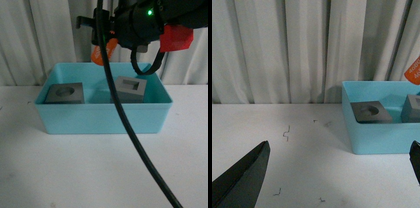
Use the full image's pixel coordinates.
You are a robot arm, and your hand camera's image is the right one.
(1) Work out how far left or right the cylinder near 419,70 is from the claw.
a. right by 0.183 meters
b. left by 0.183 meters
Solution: a
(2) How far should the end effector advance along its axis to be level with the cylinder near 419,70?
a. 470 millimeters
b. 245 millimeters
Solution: b
